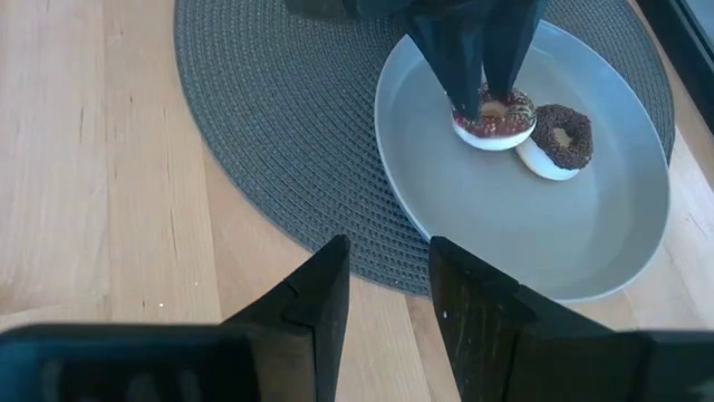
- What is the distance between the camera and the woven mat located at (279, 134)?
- The depth is 20.9 centimetres.
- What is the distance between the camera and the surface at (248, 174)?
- The depth is 19.7 centimetres.
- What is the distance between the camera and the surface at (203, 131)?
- The depth is 20.1 centimetres.
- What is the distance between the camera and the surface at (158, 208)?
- The depth is 18.3 centimetres.
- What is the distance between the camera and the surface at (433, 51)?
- The depth is 18.2 centimetres.
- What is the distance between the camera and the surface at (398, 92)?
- The depth is 22.8 centimetres.
